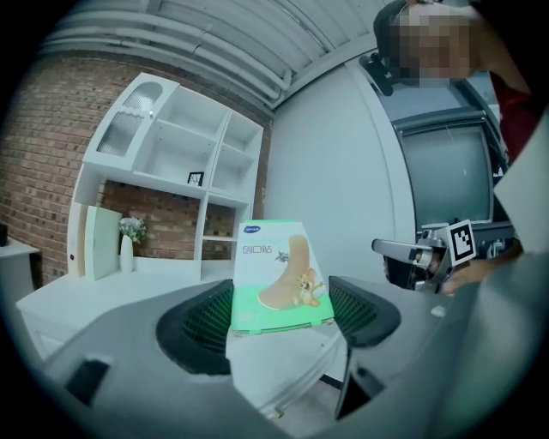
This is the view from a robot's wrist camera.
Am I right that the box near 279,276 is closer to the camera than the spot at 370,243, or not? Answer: yes
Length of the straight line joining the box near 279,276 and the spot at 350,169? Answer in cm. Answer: 82.6 centimetres
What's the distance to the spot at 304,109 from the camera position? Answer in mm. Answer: 1053 millimetres
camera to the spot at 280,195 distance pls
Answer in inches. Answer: 44.5 inches
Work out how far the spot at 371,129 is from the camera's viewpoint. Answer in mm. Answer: 599 millimetres
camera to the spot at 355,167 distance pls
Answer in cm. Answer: 67.0 centimetres
